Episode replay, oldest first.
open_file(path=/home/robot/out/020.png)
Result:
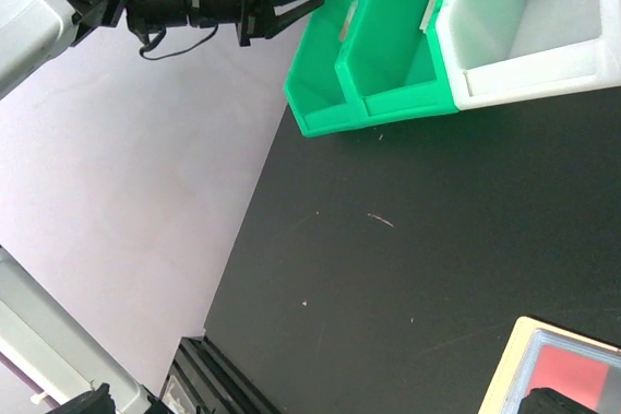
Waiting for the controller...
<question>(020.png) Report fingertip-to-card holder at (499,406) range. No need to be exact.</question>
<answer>It's 215 mm.</answer>
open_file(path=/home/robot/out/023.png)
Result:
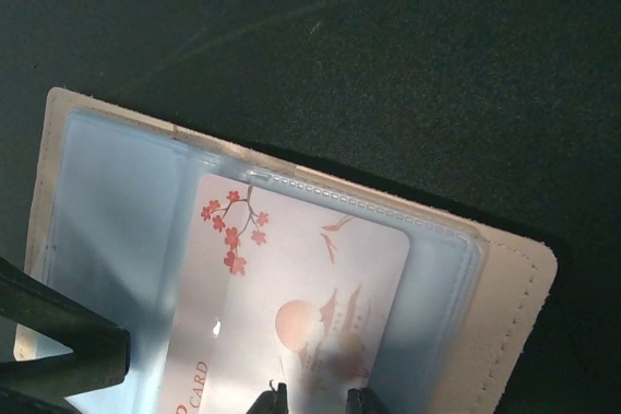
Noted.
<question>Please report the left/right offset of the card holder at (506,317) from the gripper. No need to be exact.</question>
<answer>36 mm to the right to line up with the card holder at (506,317).</answer>
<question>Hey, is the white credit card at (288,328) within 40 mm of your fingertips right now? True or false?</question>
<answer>true</answer>
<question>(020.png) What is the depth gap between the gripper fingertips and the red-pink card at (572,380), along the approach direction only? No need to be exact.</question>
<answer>Roughly 114 mm.</answer>
